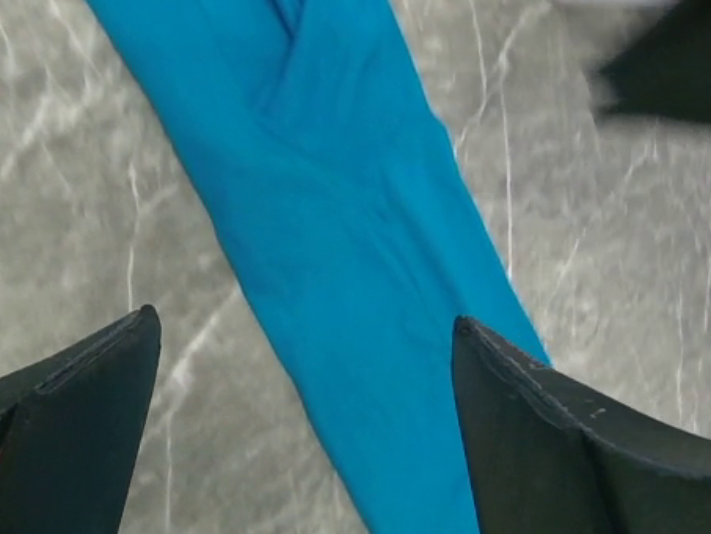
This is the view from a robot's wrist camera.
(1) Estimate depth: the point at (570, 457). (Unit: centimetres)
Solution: Approximately 7.8cm.
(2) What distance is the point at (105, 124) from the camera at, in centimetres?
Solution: About 33.8cm from the camera.
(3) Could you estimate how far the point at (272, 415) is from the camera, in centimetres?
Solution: Somewhere near 36.2cm.
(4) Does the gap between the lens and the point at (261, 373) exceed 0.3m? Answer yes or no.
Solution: yes
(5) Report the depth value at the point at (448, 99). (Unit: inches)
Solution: Around 19.2in.
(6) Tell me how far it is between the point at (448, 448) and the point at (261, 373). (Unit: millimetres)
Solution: The distance is about 148mm.
